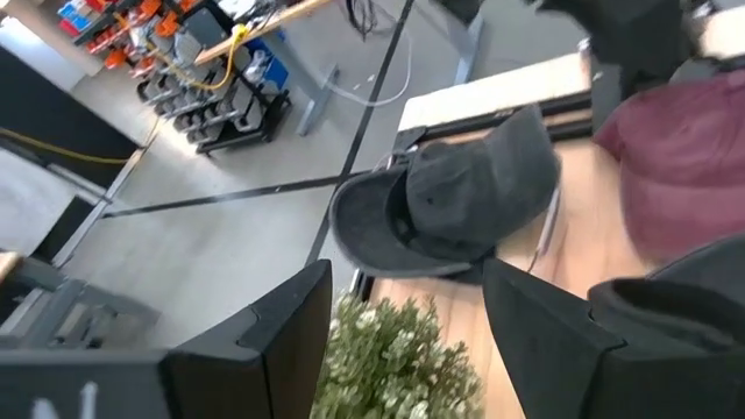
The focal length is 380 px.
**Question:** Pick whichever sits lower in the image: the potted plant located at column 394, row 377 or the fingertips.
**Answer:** The potted plant located at column 394, row 377 is lower in the image.

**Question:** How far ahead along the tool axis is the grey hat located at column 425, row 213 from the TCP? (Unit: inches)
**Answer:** Roughly 14.3 in ahead of the tips.

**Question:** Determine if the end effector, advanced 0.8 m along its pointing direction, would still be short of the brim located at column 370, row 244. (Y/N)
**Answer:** N

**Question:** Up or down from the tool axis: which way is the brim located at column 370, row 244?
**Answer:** The gripper should go down.

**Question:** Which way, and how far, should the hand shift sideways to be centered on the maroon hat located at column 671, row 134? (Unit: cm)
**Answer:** Approximately 30.6 cm right.

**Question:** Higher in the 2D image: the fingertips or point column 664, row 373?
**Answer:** The fingertips are higher in the 2D image.

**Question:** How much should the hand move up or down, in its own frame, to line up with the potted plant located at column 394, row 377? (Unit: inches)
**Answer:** Go 6.2 in down.

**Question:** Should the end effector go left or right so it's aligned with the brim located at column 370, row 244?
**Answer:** Left for the brim located at column 370, row 244.

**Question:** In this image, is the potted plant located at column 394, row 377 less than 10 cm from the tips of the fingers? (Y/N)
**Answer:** N

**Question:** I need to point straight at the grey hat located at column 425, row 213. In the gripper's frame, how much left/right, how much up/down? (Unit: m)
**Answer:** You'd move 0.053 m right and 0.112 m down.

